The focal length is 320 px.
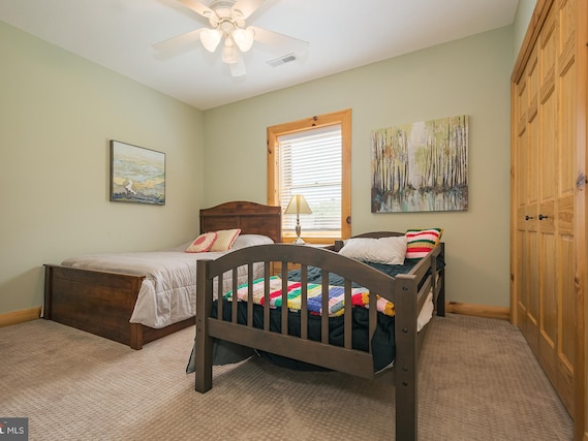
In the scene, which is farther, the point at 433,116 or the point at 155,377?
the point at 433,116

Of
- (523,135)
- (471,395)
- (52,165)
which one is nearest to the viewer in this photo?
(471,395)

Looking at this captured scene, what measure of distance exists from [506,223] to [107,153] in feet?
13.1

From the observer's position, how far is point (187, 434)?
1.35 meters

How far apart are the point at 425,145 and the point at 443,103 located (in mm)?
413

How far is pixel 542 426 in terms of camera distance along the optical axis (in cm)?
143

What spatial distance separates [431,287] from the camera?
2.15 metres

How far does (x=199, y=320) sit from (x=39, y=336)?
67.5 inches

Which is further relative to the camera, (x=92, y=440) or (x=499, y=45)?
(x=499, y=45)

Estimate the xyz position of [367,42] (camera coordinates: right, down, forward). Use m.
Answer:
(0.69, -1.67, 2.99)

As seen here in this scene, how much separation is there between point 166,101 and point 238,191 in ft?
4.81

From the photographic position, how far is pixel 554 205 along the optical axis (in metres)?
1.72

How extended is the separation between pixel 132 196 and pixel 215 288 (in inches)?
73.7

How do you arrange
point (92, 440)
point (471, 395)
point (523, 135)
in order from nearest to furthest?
point (92, 440), point (471, 395), point (523, 135)

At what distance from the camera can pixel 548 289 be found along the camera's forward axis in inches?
71.9

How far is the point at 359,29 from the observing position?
9.16 feet

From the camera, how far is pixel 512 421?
1454 mm

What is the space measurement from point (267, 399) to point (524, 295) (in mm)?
2055

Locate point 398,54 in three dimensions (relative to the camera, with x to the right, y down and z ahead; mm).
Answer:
(1046, -1672, 3209)

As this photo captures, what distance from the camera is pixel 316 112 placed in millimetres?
3690

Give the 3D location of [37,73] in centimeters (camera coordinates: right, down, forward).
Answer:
(-234, -134, 284)

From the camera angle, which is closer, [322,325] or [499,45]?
[322,325]

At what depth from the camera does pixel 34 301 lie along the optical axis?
2849 mm
